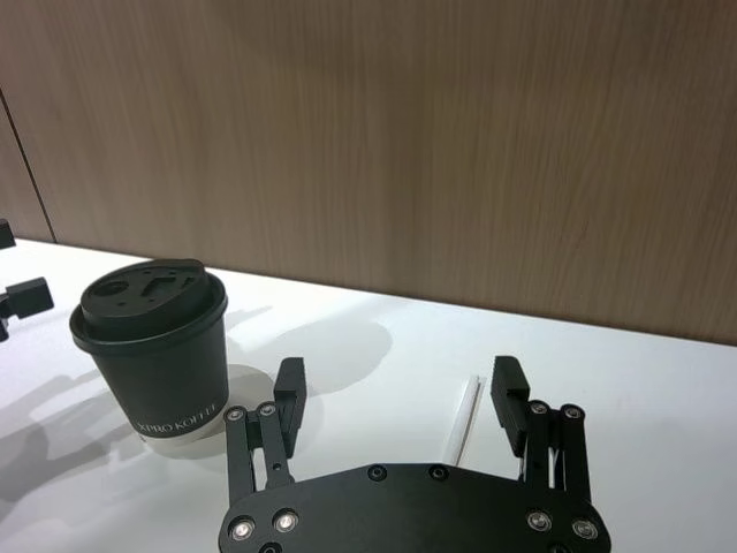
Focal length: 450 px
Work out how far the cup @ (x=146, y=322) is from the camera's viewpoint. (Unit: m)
0.249 m
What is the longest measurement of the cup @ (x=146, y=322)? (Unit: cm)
11.8 cm
